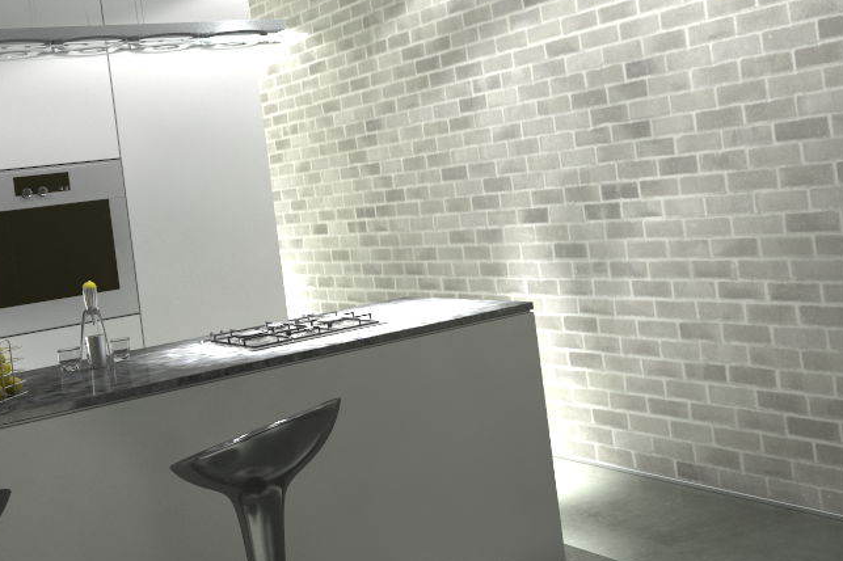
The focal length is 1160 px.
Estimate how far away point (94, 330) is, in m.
3.788
